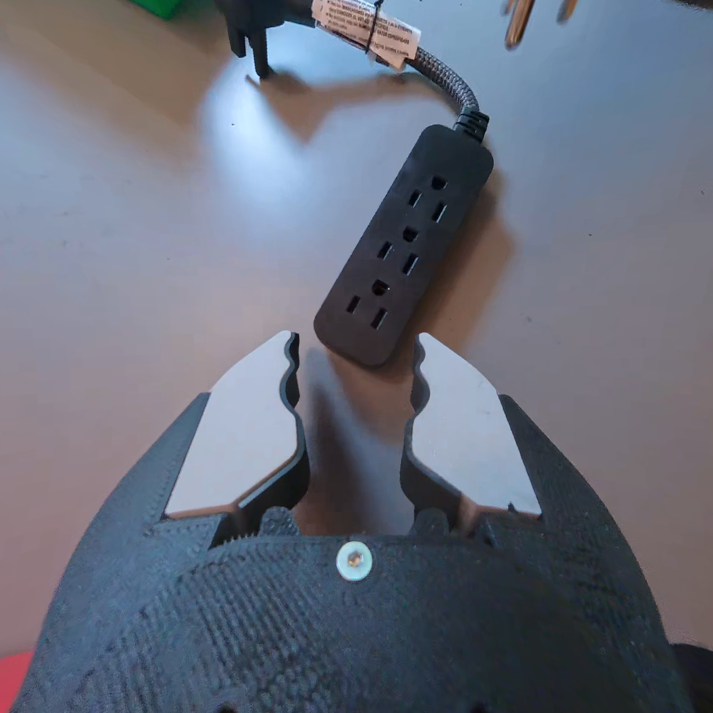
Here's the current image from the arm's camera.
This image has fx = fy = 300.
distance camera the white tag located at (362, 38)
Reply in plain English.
The distance between the lens and the white tag located at (362, 38) is 6.3 inches.
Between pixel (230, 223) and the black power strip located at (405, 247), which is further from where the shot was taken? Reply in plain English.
Of the black power strip located at (405, 247) and pixel (230, 223), the more remote from the camera is pixel (230, 223).
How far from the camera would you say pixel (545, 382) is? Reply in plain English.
Pixel (545, 382) has a depth from the camera of 5.9 inches.
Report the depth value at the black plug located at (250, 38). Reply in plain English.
Measured from the camera, the black plug located at (250, 38) is 6.3 inches away.
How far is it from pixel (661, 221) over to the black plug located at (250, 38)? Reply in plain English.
In the real scene, pixel (661, 221) and the black plug located at (250, 38) are separated by 9.4 inches, point to point.
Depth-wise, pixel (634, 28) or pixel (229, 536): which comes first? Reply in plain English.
From the camera's viewpoint, the closer of pixel (634, 28) and pixel (229, 536) is pixel (229, 536).
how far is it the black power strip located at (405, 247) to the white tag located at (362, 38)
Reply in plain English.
A string stretched from the black power strip located at (405, 247) to the white tag located at (362, 38) would measure 4.8 inches.
